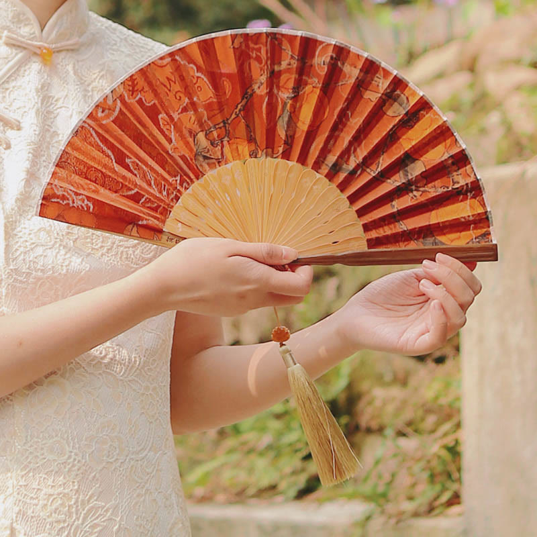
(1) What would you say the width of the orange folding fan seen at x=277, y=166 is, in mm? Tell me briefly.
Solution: The true width of the orange folding fan seen at x=277, y=166 is 331 mm.
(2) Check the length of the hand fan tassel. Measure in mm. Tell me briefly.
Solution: The object referred to as the hand fan tassel is roughly 137 mm long.
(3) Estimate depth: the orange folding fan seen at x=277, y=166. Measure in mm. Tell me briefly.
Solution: The distance between the lens and the orange folding fan seen at x=277, y=166 is 989 mm.
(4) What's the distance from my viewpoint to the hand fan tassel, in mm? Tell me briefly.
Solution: In this image, the depth of the hand fan tassel is roughly 961 mm.
